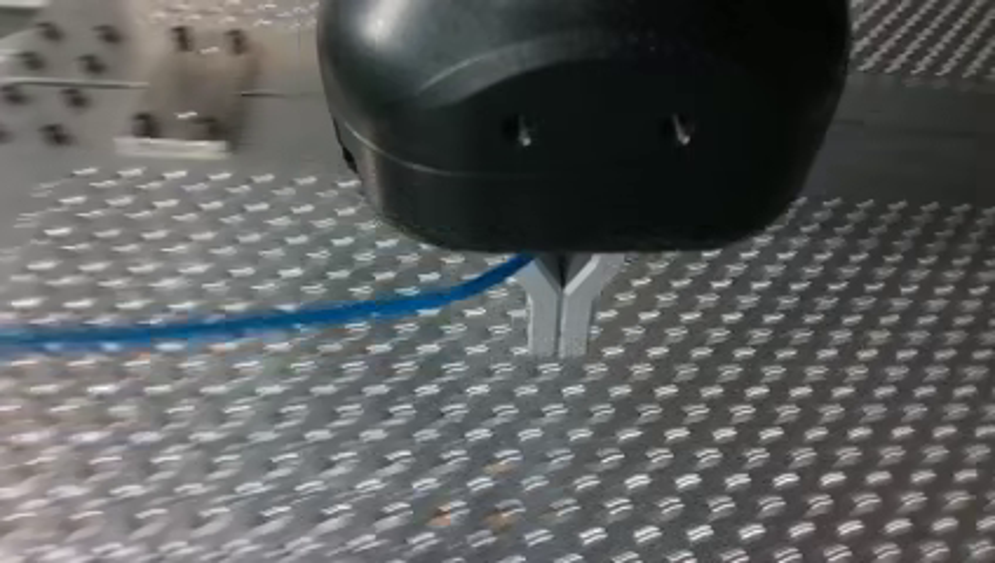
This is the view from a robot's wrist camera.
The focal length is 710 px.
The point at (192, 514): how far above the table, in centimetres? 0.0
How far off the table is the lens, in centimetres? 24.3
